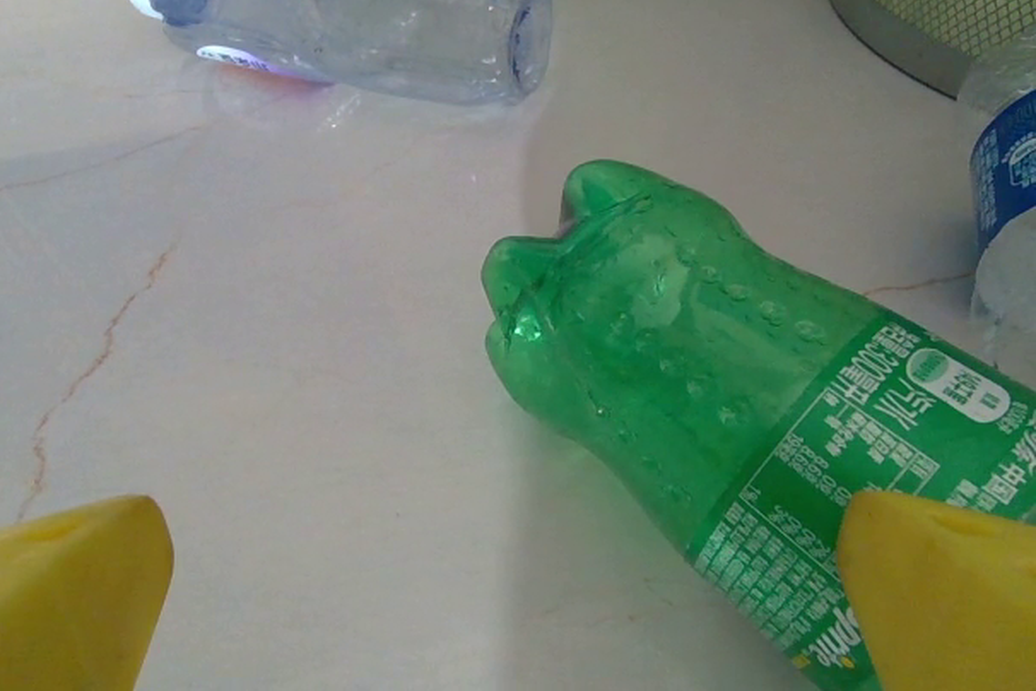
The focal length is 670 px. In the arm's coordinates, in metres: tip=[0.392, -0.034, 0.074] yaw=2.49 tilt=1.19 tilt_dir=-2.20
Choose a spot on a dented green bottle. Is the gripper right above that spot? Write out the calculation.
Dented green bottle: pixel (712, 383)
Going straight down, the gripper lands at: (518, 645)
Offset right in the picture ≈ 0.035 m
Offset up in the picture ≈ 0.027 m
Picture right, in the arm's axes = (cos(yaw), sin(yaw)) = (cos(2.49), sin(2.49)) = (-0.795, 0.606)
Picture up, in the arm's axes = (-sin(yaw), cos(yaw)) = (-0.606, -0.795)
Move = offset right · picture right + offset up · picture up = 0.035 · (-0.795, 0.606) + 0.027 · (-0.606, -0.795) = (-0.044, 0.000) m
New position = tip + move = (0.392, -0.034) + (-0.044, 0.000) = (0.348, -0.034) m
Length of the move = √((-0.044)² + 0.000²) = 0.044 m
Lined up (within 0.02 m)? 0.044 ≥ 0.02, so no
